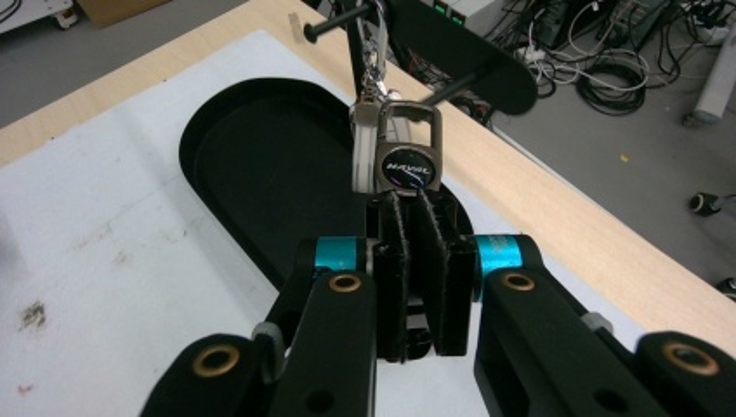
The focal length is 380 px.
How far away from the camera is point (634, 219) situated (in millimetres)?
1017

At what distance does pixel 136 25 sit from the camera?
1607mm

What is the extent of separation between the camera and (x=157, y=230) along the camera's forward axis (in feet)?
1.089

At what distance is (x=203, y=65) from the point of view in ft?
1.434

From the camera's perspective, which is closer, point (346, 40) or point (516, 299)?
point (516, 299)

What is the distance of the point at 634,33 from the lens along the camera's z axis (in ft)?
4.171

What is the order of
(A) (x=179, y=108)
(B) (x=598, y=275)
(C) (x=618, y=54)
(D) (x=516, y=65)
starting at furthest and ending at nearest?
(C) (x=618, y=54) → (A) (x=179, y=108) → (B) (x=598, y=275) → (D) (x=516, y=65)

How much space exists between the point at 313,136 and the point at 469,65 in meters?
0.233

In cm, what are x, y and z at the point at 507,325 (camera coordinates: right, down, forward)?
(2.4, 2.0, 6.3)

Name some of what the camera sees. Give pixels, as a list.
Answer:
- keychain (400, 152)

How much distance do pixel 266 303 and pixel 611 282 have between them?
284 millimetres

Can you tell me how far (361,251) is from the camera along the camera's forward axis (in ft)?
0.295

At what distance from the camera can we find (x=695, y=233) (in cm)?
98.7

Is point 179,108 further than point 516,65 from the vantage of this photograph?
Yes

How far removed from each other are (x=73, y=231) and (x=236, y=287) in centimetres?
16.6

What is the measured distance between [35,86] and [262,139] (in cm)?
163.5

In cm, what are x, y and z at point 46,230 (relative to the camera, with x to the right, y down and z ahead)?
(-28.9, 2.0, 33.6)

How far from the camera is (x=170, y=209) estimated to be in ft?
1.120
